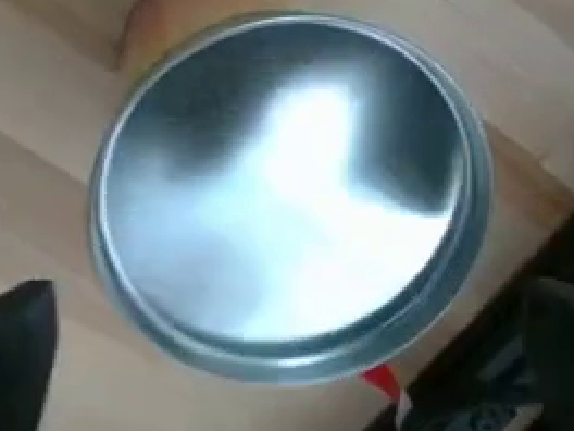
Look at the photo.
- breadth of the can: 7 centimeters
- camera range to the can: 13 centimeters
